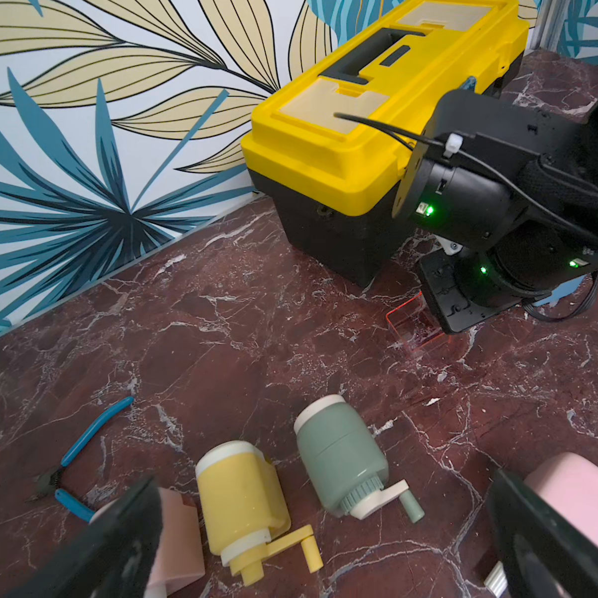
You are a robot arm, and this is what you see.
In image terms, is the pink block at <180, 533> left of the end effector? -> Yes.
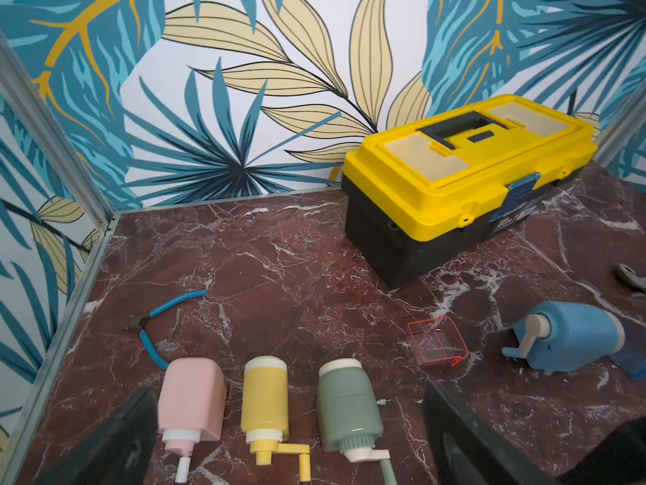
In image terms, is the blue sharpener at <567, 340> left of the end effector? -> No.
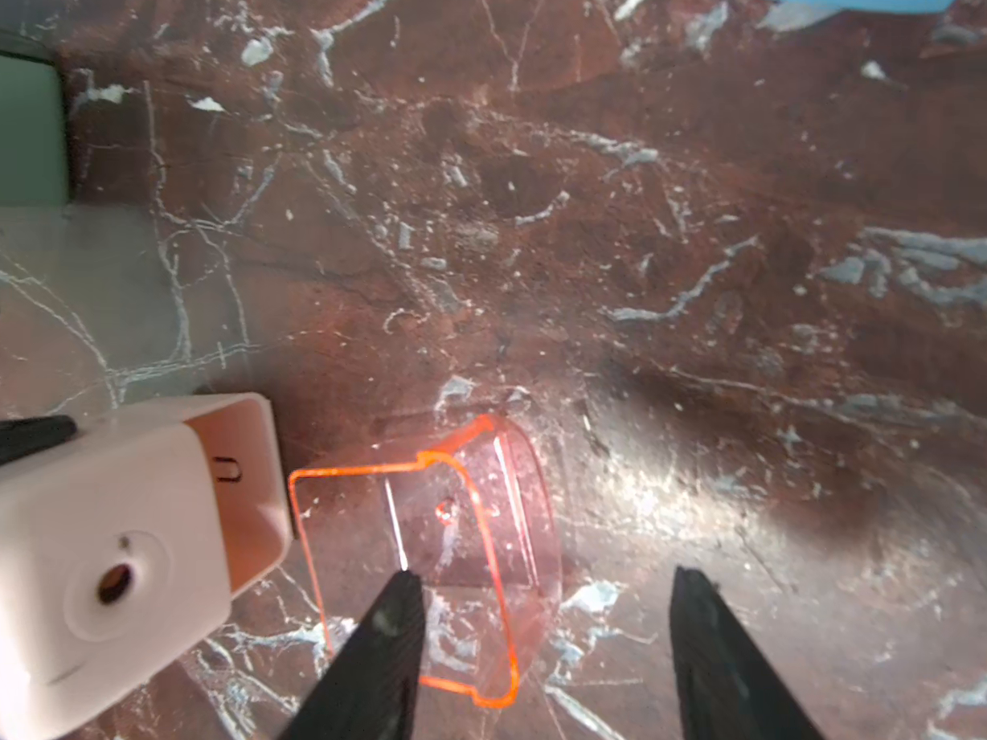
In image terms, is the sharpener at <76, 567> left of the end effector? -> Yes.
